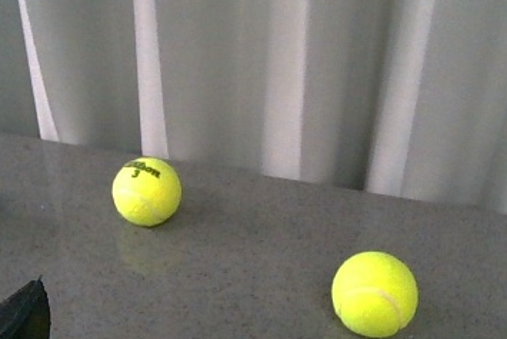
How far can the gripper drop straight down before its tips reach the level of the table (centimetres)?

27.9cm

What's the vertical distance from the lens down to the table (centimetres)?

35.0cm

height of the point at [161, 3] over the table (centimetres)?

19.5cm

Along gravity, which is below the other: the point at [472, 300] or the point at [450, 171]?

the point at [472, 300]

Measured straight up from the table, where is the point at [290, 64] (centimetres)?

13.9cm

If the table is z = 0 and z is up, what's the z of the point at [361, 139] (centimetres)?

4.5cm

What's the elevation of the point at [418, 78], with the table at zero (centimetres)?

14.4cm

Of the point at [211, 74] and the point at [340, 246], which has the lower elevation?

the point at [340, 246]

